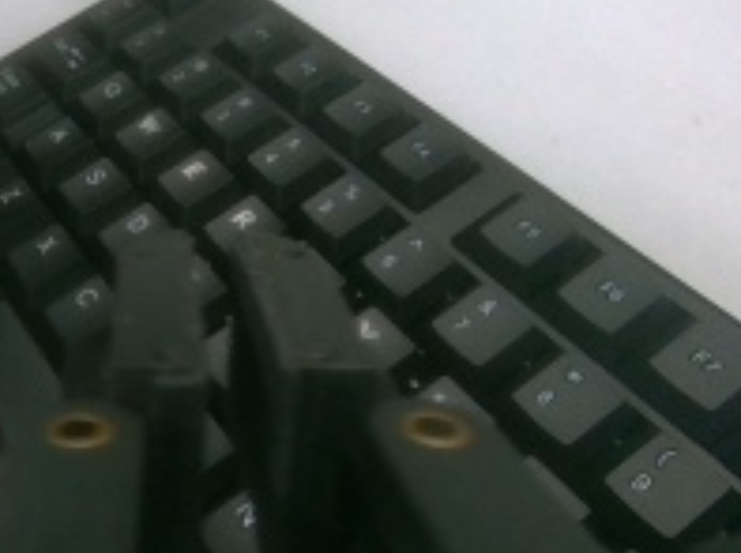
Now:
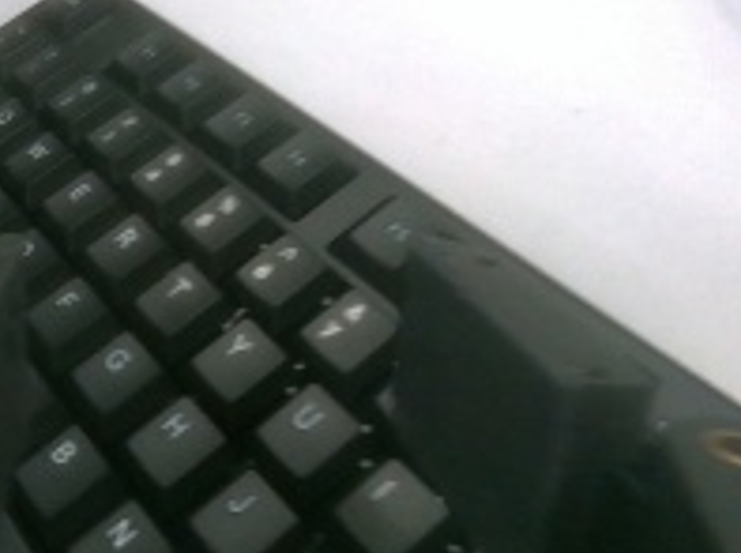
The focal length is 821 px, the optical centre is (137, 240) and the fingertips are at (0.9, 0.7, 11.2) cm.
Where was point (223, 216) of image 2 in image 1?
[345, 203]
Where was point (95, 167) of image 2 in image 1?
[210, 146]
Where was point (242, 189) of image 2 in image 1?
[363, 178]
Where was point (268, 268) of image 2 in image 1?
[395, 258]
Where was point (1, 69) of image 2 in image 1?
[107, 42]
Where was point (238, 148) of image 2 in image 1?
[359, 136]
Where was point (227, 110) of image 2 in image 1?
[345, 98]
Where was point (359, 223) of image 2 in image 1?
[485, 219]
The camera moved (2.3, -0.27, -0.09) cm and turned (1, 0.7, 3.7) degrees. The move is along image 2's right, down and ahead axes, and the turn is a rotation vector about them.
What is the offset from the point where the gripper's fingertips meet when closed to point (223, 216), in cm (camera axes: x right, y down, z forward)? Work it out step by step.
In image 1: (345, 203)
Lens distortion: small
With the camera's turn undone = (345, 203) rotated by (-1, -0.7, -3.7) degrees = (332, 204)
Disparity in x = 332 - 223 = 109 px
Pixels from centre = 332 - 137 = 195 px
Depth = (focal length * move right - pixels from centre * move ahead) / disparity = (821 * 2.3 - 195 * (-0.09)) / 109 = (1888.3 - (-17.55)) / 109 = 1905.85 / 109 = 17.5 cm
Right of the camera = (x - centre x) * depth / focal length = (223 - 137) * 17.5 / 821 = 1.8 cm
Down from the camera = (y - centre y) * depth / focal length = (216 - 240) * 17.5 / 821 = -0.5 cm
From the fingertips = (right, down, depth) - fingertips = (1.8, -0.5, 17.5) - (0.9, 0.7, 11.2) = (0.9, -1.2, 6.3) cm
Between the fingers? no
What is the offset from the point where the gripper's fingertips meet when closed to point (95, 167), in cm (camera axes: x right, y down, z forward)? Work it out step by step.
In image 1: (210, 146)
Lens distortion: small
With the camera's turn undone = (210, 146) rotated by (-1, -0.7, -3.7) degrees = (194, 156)
Disparity in x = 194 - 95 = 99 px
Pixels from centre = 194 - 137 = 57 px
Depth = (focal length * move right - pixels from centre * move ahead) / disparity = (821 * 2.3 - 57 * (-0.09)) / 99 = (1888.3 - (-5.13)) / 99 = 1893.43 / 99 = 19.1 cm
Right of the camera = (x - centre x) * depth / focal length = (95 - 137) * 19.1 / 821 = -1.0 cm
Down from the camera = (y - centre y) * depth / focal length = (167 - 240) * 19.1 / 821 = -1.7 cm
From the fingertips = (right, down, depth) - fingertips = (-1.0, -1.7, 19.1) - (0.9, 0.7, 11.2) = (-1.9, -2.4, 7.9) cm
Between the fingers? no
